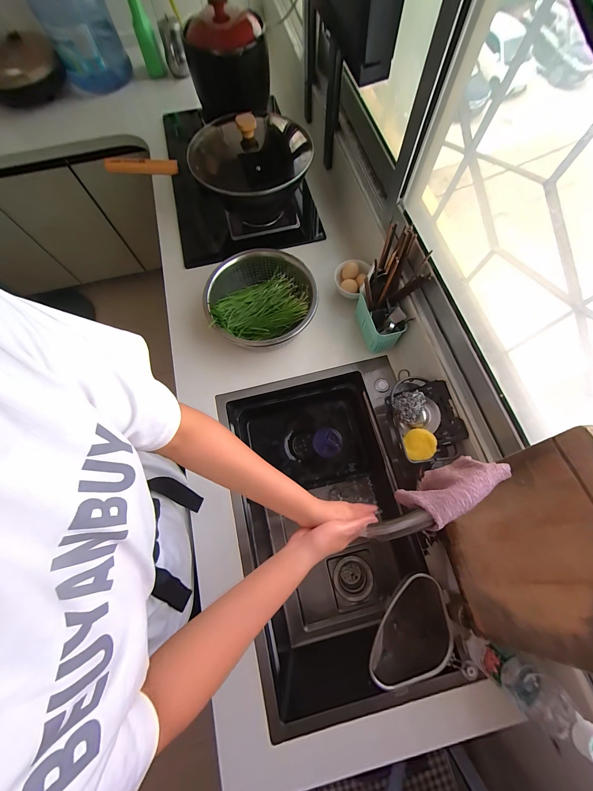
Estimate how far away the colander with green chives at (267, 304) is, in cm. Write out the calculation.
Opposite edges: (203, 298), (318, 298)
True size ~ 29.2 cm
Size in pixels = 318 - 203 = 115 px
Focal length ~ 280 px
Depth = focal length * true size / size in pixels = 280 * 29.2 / 115 = 71.1 cm
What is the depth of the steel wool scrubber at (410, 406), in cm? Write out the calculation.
Opposite edges: (410, 391), (410, 428)
True size ~ 7.1 cm
Size in pixels = 428 - 391 = 37 px
Depth = focal length * true size / size in pixels = 280 * 7.1 / 37 = 53.7 cm
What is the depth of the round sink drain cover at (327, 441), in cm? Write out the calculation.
Opposite edges: (327, 427), (327, 458)
True size ~ 8.9 cm
Size in pixels = 458 - 427 = 31 px
Depth = focal length * true size / size in pixels = 280 * 8.9 / 31 = 80.4 cm
